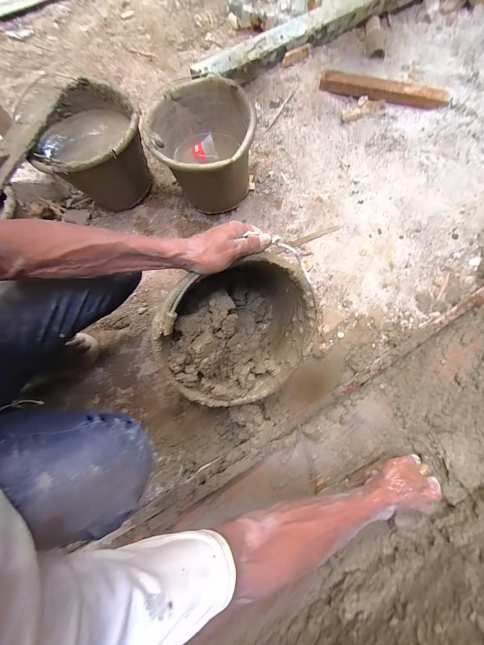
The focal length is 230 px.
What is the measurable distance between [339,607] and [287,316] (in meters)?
0.520

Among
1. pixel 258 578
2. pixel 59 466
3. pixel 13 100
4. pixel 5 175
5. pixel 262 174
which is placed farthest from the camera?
pixel 13 100

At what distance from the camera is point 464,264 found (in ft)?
2.116

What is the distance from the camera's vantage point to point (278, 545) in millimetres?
299

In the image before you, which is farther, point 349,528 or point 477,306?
point 477,306

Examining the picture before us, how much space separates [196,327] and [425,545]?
59.9 centimetres

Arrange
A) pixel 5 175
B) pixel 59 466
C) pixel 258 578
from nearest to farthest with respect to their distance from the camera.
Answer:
pixel 59 466, pixel 258 578, pixel 5 175

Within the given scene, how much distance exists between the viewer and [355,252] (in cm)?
67.5

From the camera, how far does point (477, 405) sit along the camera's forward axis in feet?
1.679

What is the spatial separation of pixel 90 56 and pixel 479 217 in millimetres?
1634

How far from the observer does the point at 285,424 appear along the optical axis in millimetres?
523

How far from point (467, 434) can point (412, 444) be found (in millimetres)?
105

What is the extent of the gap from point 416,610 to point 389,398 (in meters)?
0.334

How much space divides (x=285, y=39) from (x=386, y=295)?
3.293 feet

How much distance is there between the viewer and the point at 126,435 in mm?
288

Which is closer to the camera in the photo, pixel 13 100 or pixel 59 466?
pixel 59 466

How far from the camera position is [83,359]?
652mm

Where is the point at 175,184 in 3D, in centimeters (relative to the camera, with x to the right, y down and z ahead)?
(-22.4, -46.1, 78.1)

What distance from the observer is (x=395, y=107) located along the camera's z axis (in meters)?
0.815

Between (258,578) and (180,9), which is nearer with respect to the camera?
(258,578)

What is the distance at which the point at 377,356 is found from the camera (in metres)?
0.584

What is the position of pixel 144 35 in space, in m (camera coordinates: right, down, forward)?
(-0.437, -1.279, 1.043)

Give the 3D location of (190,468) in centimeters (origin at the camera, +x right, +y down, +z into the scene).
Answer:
(-12.4, 35.0, 56.1)
